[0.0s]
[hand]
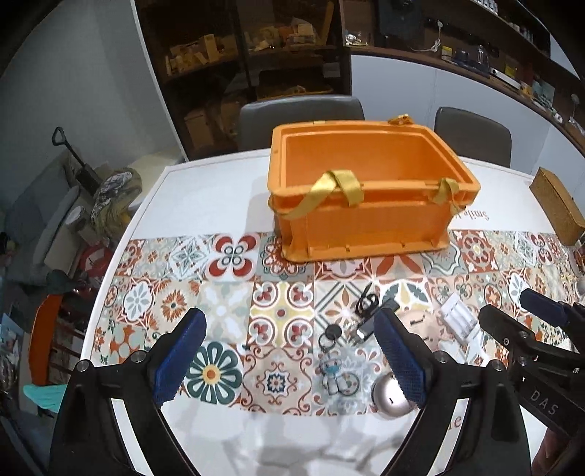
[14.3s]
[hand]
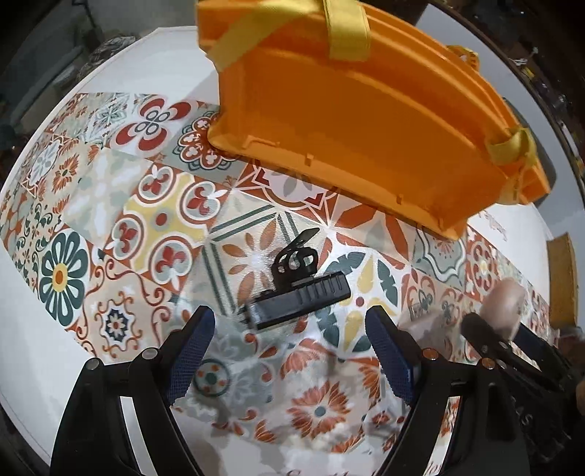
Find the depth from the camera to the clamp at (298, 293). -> 5.7 in
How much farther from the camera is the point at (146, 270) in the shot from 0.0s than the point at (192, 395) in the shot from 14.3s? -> 9.8 in
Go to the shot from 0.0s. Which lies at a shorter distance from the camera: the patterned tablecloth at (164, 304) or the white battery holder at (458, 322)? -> the white battery holder
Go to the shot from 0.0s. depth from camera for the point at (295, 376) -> 10.1 in
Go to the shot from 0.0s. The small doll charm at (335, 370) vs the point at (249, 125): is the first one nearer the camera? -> yes
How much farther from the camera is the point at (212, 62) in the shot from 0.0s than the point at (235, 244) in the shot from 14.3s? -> 20.6 in
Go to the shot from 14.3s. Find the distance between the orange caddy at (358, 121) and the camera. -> 5.2 in
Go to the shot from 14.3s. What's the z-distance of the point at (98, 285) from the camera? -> 5.7 in
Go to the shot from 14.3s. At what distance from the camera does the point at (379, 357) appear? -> 3.6 in
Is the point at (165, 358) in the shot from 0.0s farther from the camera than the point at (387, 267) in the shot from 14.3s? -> no
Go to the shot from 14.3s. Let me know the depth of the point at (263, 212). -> 7.4 in
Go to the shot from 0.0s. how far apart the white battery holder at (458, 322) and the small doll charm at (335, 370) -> 7.9 in
